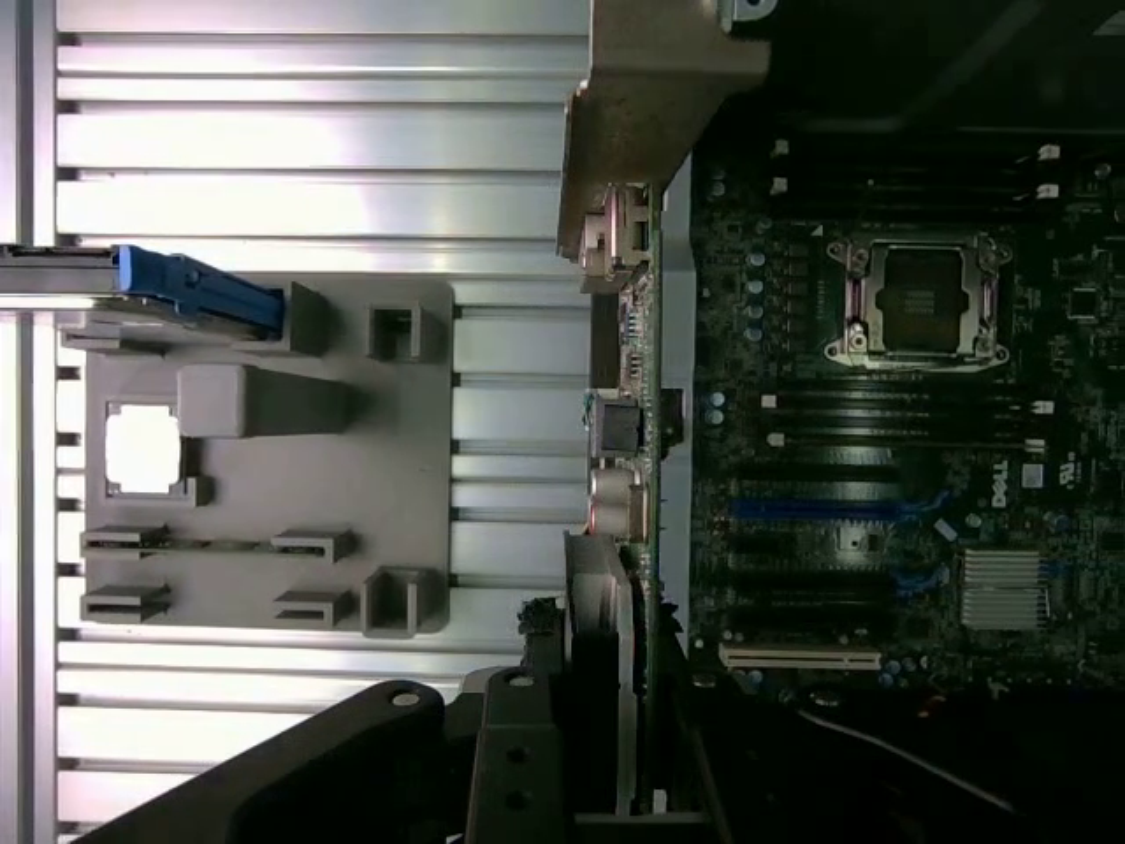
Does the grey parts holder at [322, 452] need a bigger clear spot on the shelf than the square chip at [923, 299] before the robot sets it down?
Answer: yes
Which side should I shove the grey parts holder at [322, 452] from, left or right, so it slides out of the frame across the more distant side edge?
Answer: left
